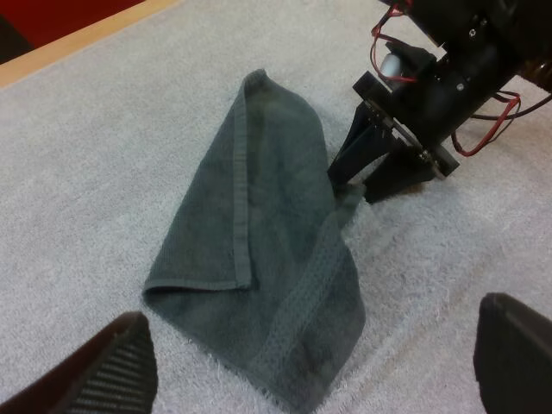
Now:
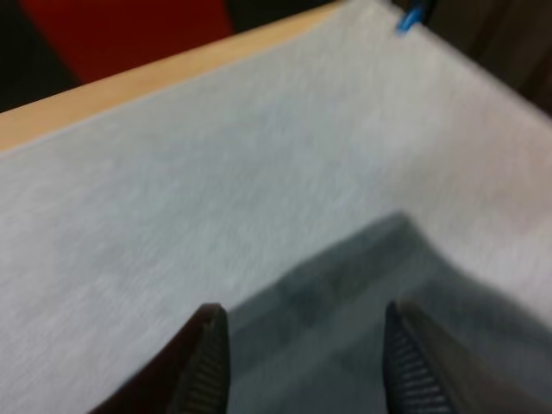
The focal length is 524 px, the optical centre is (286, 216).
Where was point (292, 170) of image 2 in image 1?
[191, 86]
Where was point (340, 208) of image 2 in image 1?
[226, 108]
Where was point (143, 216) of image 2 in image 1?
[74, 126]
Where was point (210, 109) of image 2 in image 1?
[128, 51]
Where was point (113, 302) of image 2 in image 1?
[50, 180]
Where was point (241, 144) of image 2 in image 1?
[151, 72]
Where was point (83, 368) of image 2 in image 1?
[29, 219]
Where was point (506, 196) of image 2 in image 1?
hidden
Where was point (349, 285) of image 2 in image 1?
[228, 157]
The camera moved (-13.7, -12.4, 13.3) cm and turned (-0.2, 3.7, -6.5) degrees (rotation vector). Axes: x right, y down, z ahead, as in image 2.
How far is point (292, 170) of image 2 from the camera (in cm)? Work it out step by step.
Same point in image 1: (191, 86)
Lens distortion: small
Corrected for the turn = (191, 86) rotated by (0.2, -3.7, 6.5) degrees = (171, 70)
Shift in x = 171 − 292 = -121 px
Pixels from centre = 171 − 286 = -115 px
Depth = (focal length × move right − pixels from centre × move ahead) ÷ shift = (524 × (-13.7) − (-115) × 13.3) ÷ (-121) = (-7178.8 − (-1529.5)) ÷ (-121) = -5649.3 ÷ (-121) = 46.7 cm
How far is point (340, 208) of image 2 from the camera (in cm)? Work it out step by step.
Same point in image 1: (226, 108)
Lens distortion: small
Corrected for the turn = (226, 108) rotated by (0.2, -3.7, 6.5) degrees = (204, 97)
Shift in x = 204 − 340 = -136 px
Pixels from centre = 204 − 286 = -82 px
Depth = (focal length × move right − pixels from centre × move ahead) ÷ shift = (524 × (-13.7) − (-82) × 13.3) ÷ (-136) = (-7178.8 − (-1090.6)) ÷ (-136) = -6088.2 ÷ (-136) = 44.8 cm
